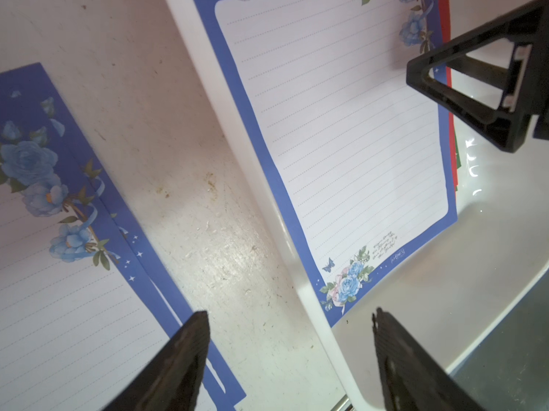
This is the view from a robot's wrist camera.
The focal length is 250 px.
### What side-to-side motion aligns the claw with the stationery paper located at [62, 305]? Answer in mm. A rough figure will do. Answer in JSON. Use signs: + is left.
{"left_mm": 129}

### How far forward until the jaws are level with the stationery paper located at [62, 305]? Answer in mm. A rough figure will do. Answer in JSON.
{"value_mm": 34}

